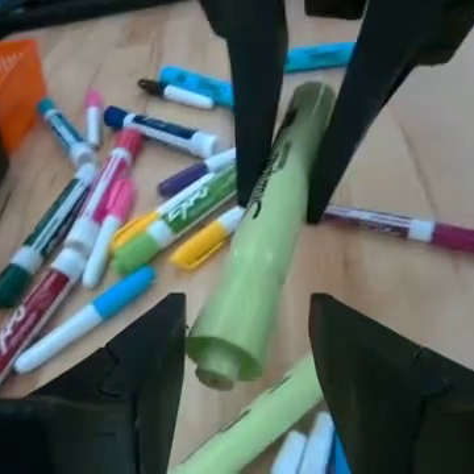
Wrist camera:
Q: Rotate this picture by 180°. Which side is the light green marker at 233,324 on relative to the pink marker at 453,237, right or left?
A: Right.
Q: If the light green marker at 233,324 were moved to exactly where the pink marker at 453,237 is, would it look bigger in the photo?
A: No.
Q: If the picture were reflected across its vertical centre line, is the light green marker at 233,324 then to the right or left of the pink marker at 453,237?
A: Right.
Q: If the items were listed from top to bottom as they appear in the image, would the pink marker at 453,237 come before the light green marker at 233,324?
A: Yes.
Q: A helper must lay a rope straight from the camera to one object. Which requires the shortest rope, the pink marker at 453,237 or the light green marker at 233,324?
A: The light green marker.
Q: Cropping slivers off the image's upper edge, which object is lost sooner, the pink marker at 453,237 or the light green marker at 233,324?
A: The pink marker.
